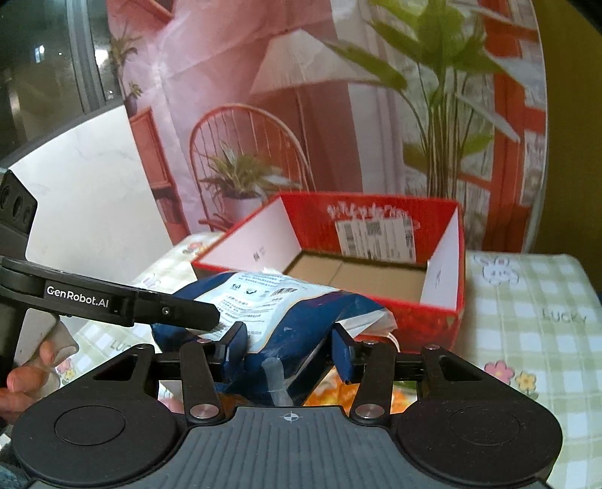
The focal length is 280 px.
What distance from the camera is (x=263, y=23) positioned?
0.464m

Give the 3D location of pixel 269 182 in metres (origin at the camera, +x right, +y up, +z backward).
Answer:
(-0.054, 0.211, -0.716)

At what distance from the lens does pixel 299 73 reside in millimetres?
509

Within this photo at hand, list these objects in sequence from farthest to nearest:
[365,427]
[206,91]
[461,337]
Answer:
[206,91]
[461,337]
[365,427]

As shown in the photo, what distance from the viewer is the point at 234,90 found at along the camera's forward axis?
607 mm

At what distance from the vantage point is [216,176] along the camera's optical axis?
80.7cm

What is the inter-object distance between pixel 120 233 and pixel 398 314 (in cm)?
131.3

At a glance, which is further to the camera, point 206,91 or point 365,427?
point 206,91

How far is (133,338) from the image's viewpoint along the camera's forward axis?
1.496ft

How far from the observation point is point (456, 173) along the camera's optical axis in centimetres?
50.2

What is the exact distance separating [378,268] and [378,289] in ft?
0.173

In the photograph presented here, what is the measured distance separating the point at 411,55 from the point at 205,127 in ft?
1.913

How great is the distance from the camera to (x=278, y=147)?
0.646m

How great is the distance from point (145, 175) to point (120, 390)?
121.0 cm

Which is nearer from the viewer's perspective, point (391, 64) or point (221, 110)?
point (391, 64)

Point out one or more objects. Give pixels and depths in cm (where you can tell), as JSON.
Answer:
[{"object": "open box", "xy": [376, 271], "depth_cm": 48.7}, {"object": "chair", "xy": [263, 150], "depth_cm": 67.0}, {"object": "orange printed pack", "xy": [331, 391]}]

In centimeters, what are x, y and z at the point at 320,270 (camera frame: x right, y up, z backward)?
(5.6, -1.4, -52.5)

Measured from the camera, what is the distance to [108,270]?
3.850 feet
